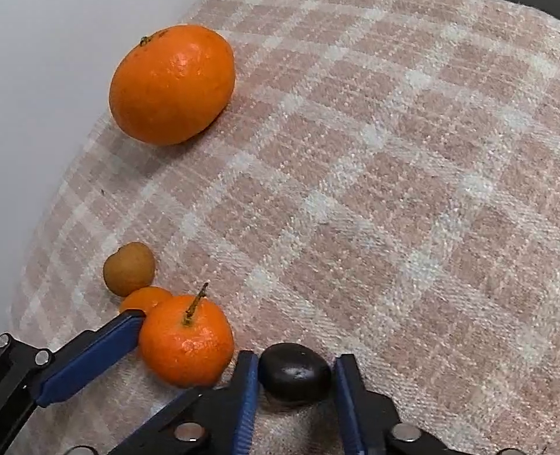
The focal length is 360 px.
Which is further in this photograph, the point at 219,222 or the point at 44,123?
the point at 44,123

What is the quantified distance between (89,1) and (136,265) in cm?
20.9

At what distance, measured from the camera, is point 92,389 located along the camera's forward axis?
0.539 ft

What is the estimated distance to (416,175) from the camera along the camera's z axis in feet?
0.438

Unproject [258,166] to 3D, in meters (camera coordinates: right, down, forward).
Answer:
(-0.010, -0.029, 0.168)

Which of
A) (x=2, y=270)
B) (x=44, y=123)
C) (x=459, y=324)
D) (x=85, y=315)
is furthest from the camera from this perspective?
(x=2, y=270)

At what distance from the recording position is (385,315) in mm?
120

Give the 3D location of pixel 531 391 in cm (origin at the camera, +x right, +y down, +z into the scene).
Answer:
(8.3, 5.1, 8.9)

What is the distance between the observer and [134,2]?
0.229 metres

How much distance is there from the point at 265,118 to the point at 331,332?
110mm

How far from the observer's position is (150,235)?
183 mm

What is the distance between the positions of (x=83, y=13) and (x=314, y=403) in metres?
0.290

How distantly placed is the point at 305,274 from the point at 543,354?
9.4cm

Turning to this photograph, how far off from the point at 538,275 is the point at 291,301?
0.307ft

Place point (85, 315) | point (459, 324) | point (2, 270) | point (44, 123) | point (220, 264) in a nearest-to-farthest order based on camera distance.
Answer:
point (459, 324) < point (220, 264) < point (85, 315) < point (44, 123) < point (2, 270)

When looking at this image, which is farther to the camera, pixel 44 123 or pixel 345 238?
pixel 44 123

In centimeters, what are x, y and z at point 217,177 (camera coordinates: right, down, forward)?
(-3.0, -2.5, 17.6)

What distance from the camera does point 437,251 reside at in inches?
4.75

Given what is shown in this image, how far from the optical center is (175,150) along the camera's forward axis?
7.92 inches

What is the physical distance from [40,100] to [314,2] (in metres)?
0.206

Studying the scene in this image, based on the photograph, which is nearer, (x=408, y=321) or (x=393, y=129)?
(x=408, y=321)

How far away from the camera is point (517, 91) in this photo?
0.125 m

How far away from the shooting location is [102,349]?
0.126 metres
